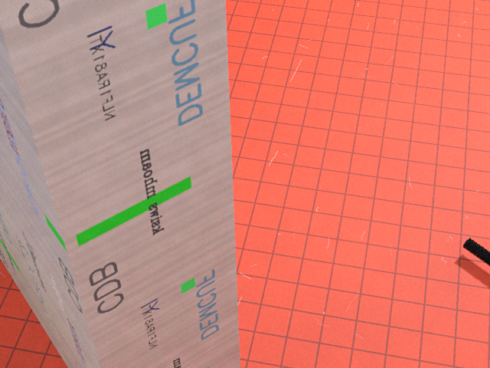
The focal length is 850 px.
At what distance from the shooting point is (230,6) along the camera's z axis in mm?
539

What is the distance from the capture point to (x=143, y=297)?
0.268m

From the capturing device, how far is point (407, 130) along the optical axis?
1.522 feet

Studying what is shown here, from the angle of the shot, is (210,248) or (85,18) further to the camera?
(210,248)

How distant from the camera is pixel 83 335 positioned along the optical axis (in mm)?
281

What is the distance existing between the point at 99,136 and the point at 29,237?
0.285 feet

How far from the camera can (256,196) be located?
435 mm

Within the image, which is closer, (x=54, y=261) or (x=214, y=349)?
(x=54, y=261)

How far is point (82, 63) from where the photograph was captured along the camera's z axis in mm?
192

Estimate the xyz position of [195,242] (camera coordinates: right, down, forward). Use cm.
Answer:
(-1.5, 1.8, 26.6)

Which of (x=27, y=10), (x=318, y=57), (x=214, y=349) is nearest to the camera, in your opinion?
(x=27, y=10)

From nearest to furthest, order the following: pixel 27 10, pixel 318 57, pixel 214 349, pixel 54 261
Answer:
pixel 27 10, pixel 54 261, pixel 214 349, pixel 318 57

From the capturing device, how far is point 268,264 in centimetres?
40.7

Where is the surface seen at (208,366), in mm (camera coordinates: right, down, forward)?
(-14, 70, 325)

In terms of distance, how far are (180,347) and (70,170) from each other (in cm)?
11.2

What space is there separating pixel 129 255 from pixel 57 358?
146 millimetres

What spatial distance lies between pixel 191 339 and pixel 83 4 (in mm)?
155

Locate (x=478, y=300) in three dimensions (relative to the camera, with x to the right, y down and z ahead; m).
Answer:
(0.108, 0.054, 0.392)

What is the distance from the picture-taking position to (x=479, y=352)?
374mm

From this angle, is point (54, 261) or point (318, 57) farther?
point (318, 57)

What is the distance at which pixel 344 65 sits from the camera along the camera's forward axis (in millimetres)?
500

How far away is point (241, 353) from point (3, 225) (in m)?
0.118
